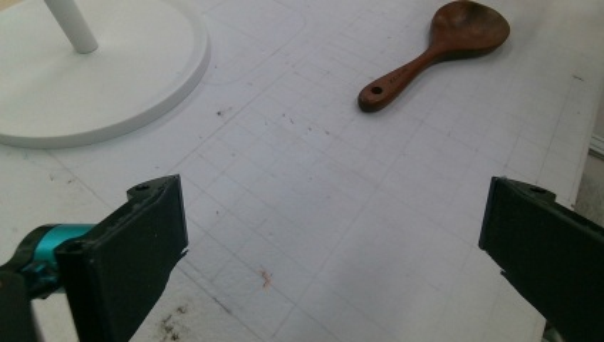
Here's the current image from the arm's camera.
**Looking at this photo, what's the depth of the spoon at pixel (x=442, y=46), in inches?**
About 11.6 in

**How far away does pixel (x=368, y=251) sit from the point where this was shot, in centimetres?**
About 19.7 cm

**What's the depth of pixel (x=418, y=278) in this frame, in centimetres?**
About 19.0 cm

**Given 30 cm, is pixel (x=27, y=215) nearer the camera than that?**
Yep

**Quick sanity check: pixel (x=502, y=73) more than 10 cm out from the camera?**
Yep

